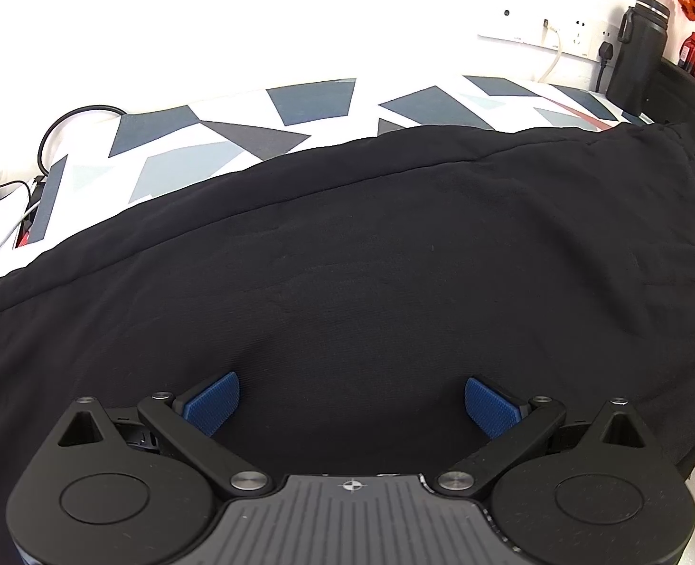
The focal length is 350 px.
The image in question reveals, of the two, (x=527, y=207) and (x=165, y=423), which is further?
(x=527, y=207)

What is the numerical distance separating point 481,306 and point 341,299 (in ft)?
0.228

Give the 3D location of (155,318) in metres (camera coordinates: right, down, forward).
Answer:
(-0.098, 0.018, 0.161)

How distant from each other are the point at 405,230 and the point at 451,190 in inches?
1.95

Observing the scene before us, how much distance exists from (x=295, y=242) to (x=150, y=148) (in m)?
0.229

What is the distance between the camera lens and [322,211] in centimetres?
20.2

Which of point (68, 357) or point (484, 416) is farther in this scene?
point (68, 357)

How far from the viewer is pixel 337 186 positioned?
0.213m

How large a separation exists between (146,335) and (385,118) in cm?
27.8

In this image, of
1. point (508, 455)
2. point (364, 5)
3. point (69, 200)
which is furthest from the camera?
point (364, 5)

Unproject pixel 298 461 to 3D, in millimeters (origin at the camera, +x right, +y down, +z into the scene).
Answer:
(-19, 69, 125)

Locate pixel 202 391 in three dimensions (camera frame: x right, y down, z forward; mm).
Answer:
(-50, 37, 110)

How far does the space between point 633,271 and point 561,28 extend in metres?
0.482

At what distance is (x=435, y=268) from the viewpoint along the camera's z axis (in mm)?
180

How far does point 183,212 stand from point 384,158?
13.3 centimetres

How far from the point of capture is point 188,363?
149 millimetres

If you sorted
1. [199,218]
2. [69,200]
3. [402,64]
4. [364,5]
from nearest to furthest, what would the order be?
[199,218]
[69,200]
[364,5]
[402,64]

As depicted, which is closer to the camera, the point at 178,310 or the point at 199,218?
the point at 178,310

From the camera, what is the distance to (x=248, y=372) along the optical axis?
148 millimetres

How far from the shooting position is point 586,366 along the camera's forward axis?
14.5 cm

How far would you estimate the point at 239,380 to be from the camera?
0.145 m

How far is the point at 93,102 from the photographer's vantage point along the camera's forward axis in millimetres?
300

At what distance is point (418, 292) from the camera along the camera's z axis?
0.171 m
